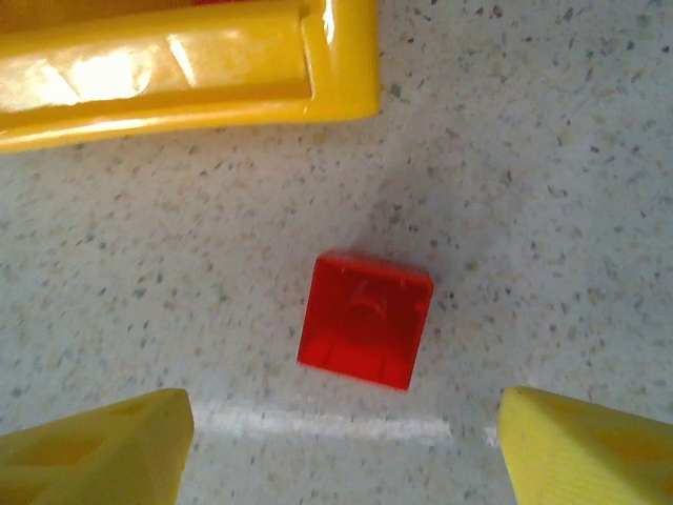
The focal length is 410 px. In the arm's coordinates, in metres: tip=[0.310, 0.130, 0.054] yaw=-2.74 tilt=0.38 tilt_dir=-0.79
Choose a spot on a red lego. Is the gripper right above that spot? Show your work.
Red lego: pixel (368, 307)
Going straight down, the gripper lands at: (355, 371)
Error right in the picture ≈ 0.004 m
Error up in the picture ≈ 0.018 m
Picture right, in the arm's axes = (cos(yaw), sin(yaw)) = (cos(-2.74), sin(-2.74)) = (-0.920, -0.391)
Picture up, in the arm's axes = (-sin(yaw), cos(yaw)) = (0.391, -0.920)
Move = error right * picture right + error up * picture up = 0.004 * (-0.920, -0.391) + 0.018 * (0.391, -0.920) = (0.003, -0.018) m
New position = tip + move = (0.310, 0.130) + (0.003, -0.018) = (0.313, 0.112) m
Distance to move = sqrt(0.003^2 + (-0.018)^2) = 0.018 m
Lined up (within 0.02 m)? 0.018 < 0.02, so yes
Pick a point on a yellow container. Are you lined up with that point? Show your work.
Yellow container: pixel (92, 71)
Going straight down, the gripper lands at: (355, 371)
Error right in the picture ≈ -0.058 m
Error up in the picture ≈ 0.077 m
Picture right, in the arm's axes = (cos(yaw), sin(yaw)) = (cos(-2.74), sin(-2.74)) = (-0.920, -0.391)
Picture up, in the arm's axes = (-sin(yaw), cos(yaw)) = (0.391, -0.920)
Move = error right * picture right + error up * picture up = -0.058 * (-0.920, -0.391) + 0.077 * (0.391, -0.920) = (0.083, -0.048) m
New position = tip + move = (0.310, 0.130) + (0.083, -0.048) = (0.393, 0.082) m
Distance to move = sqrt(0.083^2 + (-0.048)^2) = 0.096 m
Lined up (within 0.02 m)? 0.096 >= 0.02, so no
